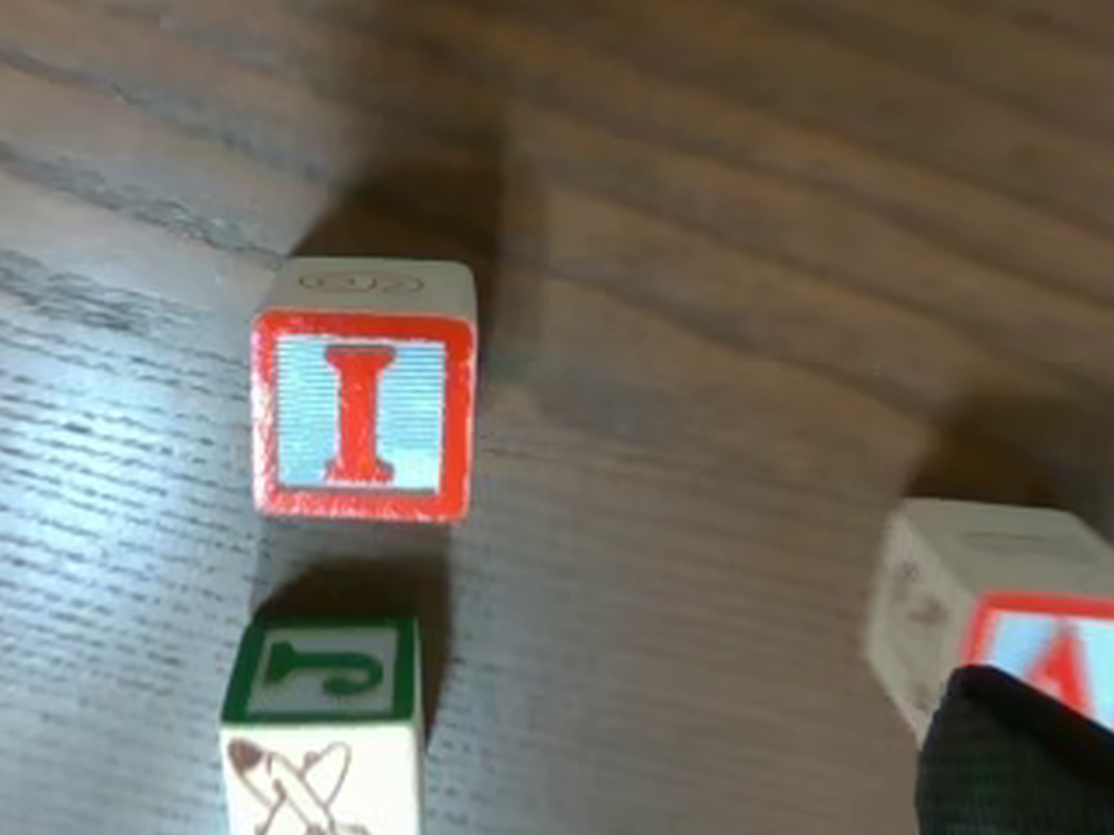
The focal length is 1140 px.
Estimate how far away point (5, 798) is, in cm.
21.1
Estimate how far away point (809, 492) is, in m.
0.19
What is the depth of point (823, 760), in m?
0.20
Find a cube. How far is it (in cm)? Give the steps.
Position in the image: (325, 687)
Edge pixels: (221, 754), (419, 754)
Size in pixels = 419 - 221 = 198 px
True size ≈ 3.0 cm
Depth = focal length · true size / size in pixels = 1140 · 3.0 / 198 = 17.3 cm
